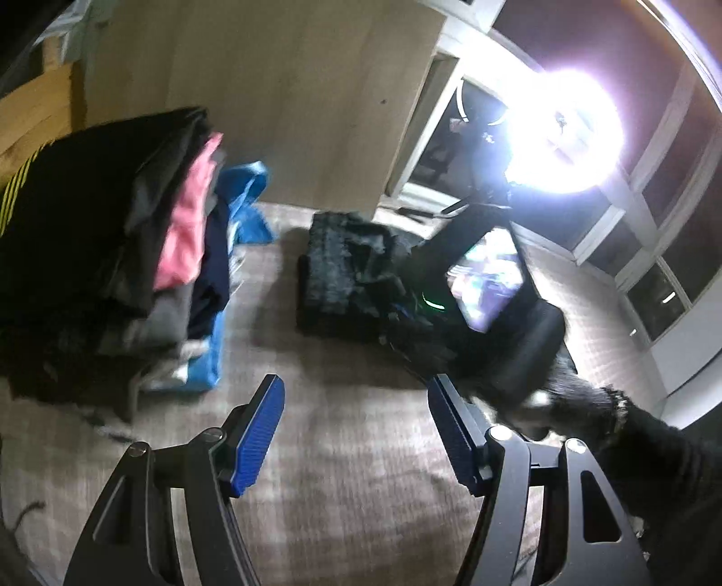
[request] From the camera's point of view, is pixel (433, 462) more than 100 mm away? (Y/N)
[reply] Y
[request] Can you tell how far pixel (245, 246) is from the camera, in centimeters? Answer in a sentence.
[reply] The camera sees pixel (245, 246) at a depth of 32.2 cm.
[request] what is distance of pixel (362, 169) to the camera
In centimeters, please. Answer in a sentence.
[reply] The estimated depth of pixel (362, 169) from the camera is 36.7 cm.
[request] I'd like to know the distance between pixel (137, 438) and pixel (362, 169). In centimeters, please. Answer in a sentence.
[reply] Pixel (137, 438) and pixel (362, 169) sit about 42.0 cm from each other.
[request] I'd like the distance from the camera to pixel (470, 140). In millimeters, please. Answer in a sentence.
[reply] Along the camera's viewing axis, pixel (470, 140) is 492 mm out.
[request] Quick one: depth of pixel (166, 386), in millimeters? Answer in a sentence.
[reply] Pixel (166, 386) has a depth from the camera of 157 mm.
